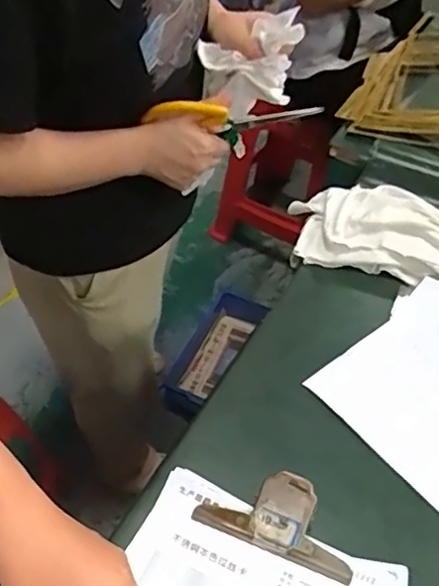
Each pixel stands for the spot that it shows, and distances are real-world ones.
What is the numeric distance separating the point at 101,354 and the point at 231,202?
3.271 ft

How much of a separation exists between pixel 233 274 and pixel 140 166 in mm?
1064

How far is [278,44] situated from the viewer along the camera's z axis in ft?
2.126

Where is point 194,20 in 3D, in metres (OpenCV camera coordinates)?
(-0.030, -0.291, 0.696)

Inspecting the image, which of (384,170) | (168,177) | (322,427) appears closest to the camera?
(322,427)

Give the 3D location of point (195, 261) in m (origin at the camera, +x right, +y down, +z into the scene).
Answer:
(-0.073, -0.085, 1.762)

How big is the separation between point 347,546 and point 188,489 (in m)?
0.144

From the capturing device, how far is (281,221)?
168.4cm

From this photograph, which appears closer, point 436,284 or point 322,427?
point 322,427

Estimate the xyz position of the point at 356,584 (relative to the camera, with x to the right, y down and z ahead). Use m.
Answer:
(0.114, 0.242, 0.467)

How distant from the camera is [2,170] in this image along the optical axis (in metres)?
0.596

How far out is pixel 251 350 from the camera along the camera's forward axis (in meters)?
0.636

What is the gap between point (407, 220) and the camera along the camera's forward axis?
0.717 m

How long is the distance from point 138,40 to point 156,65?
3.1 centimetres

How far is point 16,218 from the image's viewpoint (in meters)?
0.649

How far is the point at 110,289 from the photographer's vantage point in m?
0.750

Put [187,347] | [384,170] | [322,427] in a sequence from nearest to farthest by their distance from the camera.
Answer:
[322,427]
[384,170]
[187,347]

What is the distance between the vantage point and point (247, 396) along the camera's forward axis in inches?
23.16

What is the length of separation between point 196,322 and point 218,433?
105.3cm

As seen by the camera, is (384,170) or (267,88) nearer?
(267,88)

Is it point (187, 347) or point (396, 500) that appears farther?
point (187, 347)

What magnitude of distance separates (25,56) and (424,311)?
0.482m

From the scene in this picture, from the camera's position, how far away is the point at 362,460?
1.809 ft
